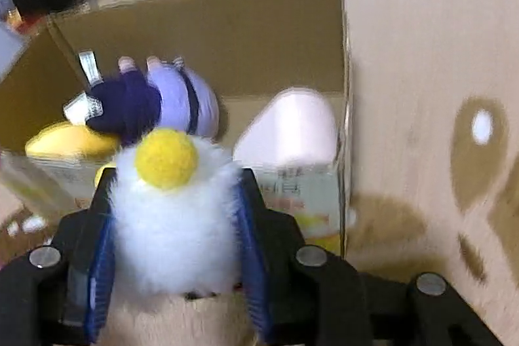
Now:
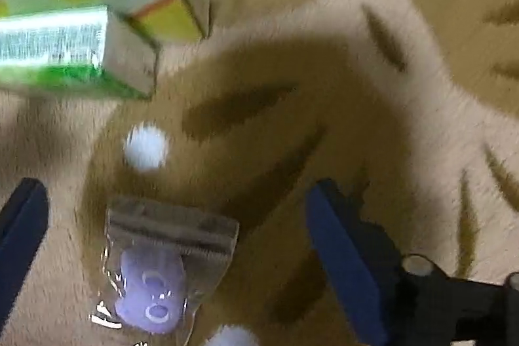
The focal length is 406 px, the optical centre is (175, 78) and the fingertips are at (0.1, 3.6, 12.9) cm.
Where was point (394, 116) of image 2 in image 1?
[475, 313]
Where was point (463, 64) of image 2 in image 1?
out of view
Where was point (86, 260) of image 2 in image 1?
out of view
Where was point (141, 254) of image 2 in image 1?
out of view
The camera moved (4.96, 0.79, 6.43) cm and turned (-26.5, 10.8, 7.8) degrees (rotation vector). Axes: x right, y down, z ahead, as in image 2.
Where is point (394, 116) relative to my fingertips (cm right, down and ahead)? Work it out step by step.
Same point in image 1: (475, 313)
Lens distortion: too large to triangulate
Depth ≈ 15.4 cm
Right of the camera ≈ 9.3 cm
Down from the camera ≈ 1.6 cm
From the fingertips = (right, down, depth) - fingertips = (9.3, 1.6, 15.4) - (0.1, 3.6, 12.9) = (9.2, -2.0, 2.5) cm
Would closing now pinch that exact spot? no
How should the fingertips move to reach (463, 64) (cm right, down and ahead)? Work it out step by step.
Same point in image 1: out of view, so can't triangulate
Depth ≈ 14.9 cm
Right of the camera ≈ 13.0 cm
Down from the camera ≈ -0.6 cm
From the fingertips = (right, down, depth) - fingertips = (13.0, -0.6, 14.9) - (0.1, 3.6, 12.9) = (12.9, -4.2, 2.0) cm
Would closing now pinch that exact spot? no
